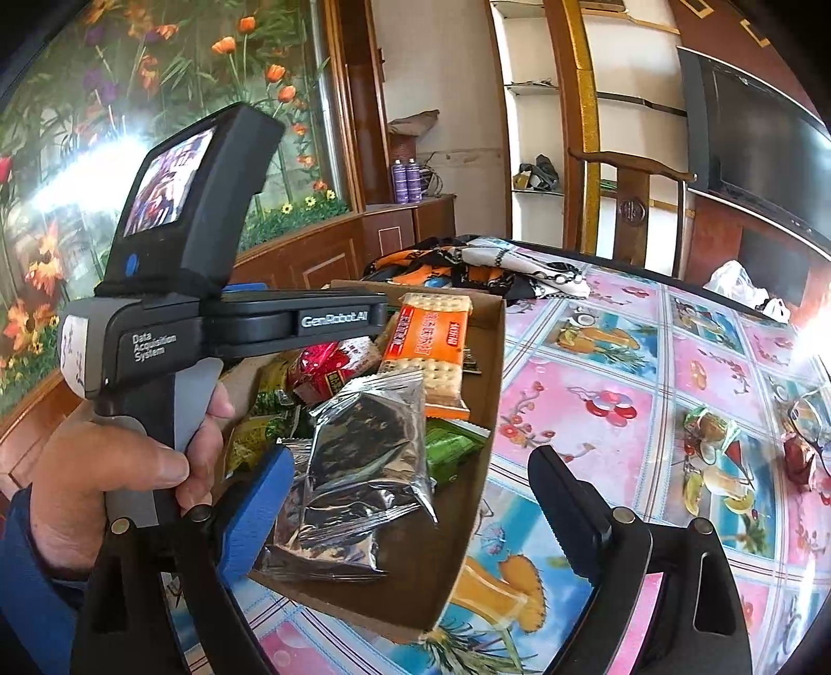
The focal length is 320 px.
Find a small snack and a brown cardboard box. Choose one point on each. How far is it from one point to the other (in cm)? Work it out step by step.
Small snack: at (431, 329), depth ≈ 24.0 cm
Brown cardboard box: at (402, 605), depth ≈ 12.7 cm
Gap across the image ≈ 14.9 cm
Depth gap = 24.0 - 12.7 = 11.3 cm
Distance = sqrt(gap across the image^2 + depth gap^2) = sqrt(14.9^2 + 11.3^2) = 18.7 cm
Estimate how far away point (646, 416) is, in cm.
20.6
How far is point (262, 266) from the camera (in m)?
0.99
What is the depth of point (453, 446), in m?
0.18
